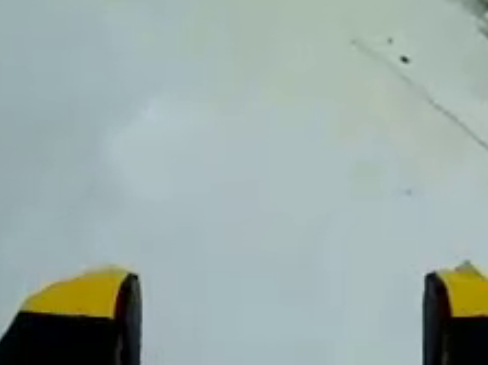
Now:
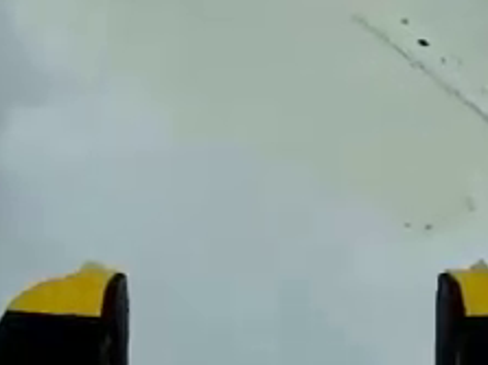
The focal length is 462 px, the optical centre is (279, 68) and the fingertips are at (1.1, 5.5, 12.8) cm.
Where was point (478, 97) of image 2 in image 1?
[452, 107]
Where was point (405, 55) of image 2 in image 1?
[388, 71]
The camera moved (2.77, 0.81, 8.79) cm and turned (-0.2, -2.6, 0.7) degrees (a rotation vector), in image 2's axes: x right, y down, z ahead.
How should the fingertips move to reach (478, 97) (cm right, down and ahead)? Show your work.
Same point in image 1: (452, 107)
Lens distortion: too large to triangulate
Depth ≈ 30.6 cm
Right of the camera ≈ 14.1 cm
Down from the camera ≈ 2.0 cm
Offset = (right, down, depth) - fingertips = (14.1, 2.0, 30.6) - (1.1, 5.5, 12.8) = (13.0, -3.5, 17.8) cm
Would closing now pinch that exact spot? no
